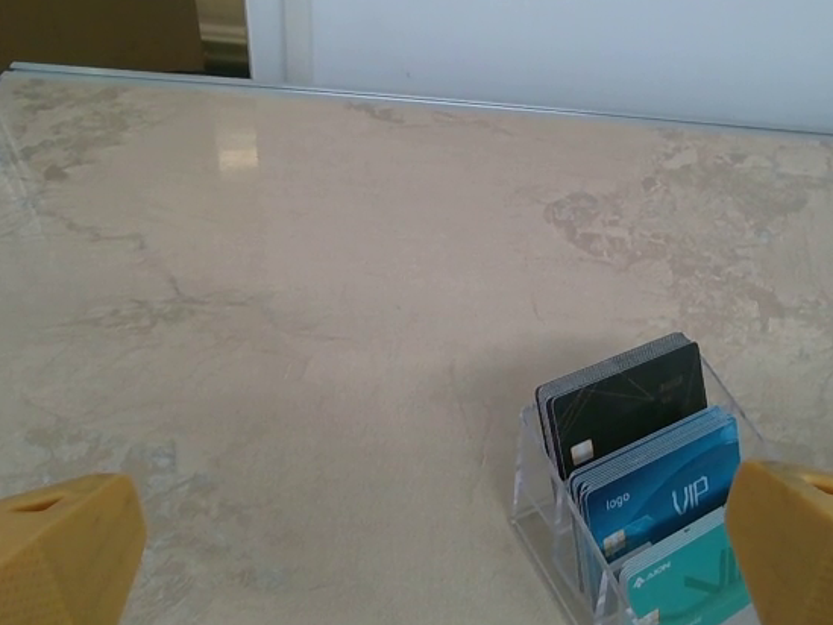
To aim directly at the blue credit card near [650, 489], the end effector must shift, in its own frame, down.
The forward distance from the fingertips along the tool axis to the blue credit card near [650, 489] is 11.1 cm.
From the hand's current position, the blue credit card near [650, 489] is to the right.
